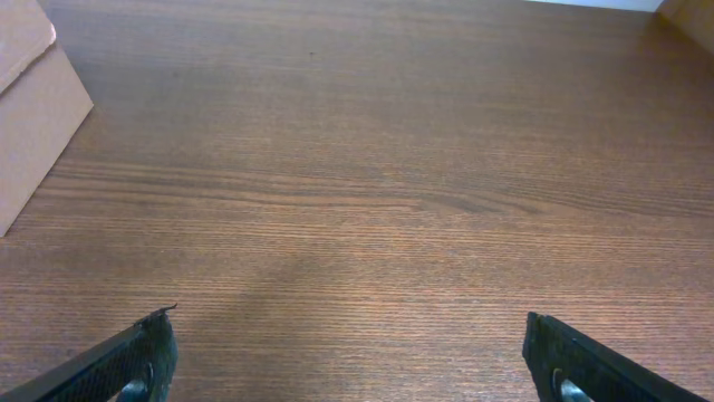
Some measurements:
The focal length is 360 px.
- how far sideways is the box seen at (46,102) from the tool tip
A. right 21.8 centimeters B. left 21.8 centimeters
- B. left 21.8 centimeters
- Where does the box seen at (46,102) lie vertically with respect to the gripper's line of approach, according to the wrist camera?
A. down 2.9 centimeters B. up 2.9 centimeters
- B. up 2.9 centimeters
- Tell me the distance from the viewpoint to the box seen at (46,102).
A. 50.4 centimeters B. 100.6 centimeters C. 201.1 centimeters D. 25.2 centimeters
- D. 25.2 centimeters
